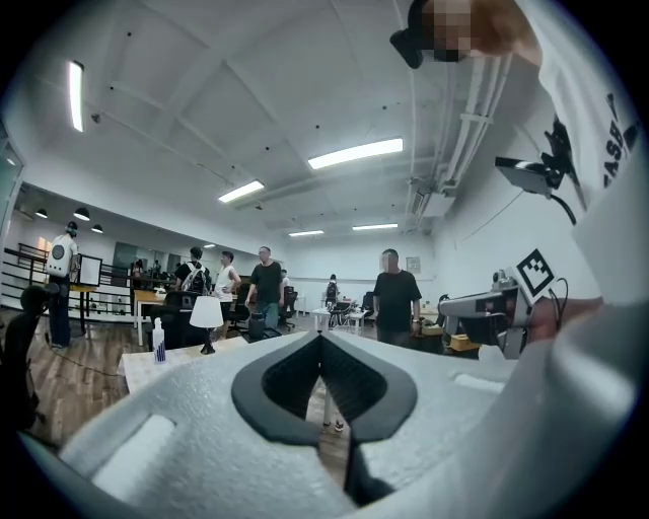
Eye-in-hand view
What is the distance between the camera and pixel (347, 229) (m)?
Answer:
About 5.454 m.
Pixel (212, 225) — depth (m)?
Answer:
About 3.661 m.
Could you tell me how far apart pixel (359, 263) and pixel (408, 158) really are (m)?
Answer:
About 3.723 m.
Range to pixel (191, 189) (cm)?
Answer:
About 302.0 cm.
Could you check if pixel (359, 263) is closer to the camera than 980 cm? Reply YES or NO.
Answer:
YES.
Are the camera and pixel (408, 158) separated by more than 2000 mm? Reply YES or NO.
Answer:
YES.
